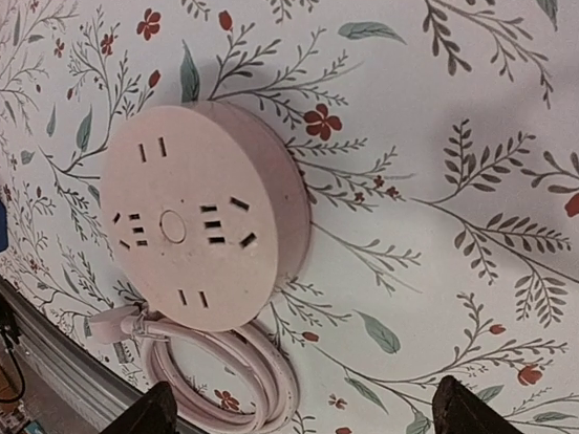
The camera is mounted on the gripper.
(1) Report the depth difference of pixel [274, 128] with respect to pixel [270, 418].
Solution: About -5.7 cm.
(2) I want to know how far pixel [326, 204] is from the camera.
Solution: The camera is 14.3 cm from pixel [326, 204].
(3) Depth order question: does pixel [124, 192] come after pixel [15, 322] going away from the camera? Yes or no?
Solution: no
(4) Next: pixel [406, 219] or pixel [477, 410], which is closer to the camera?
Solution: The nearer one is pixel [477, 410].
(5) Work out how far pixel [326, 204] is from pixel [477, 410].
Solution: It's about 9.5 cm.
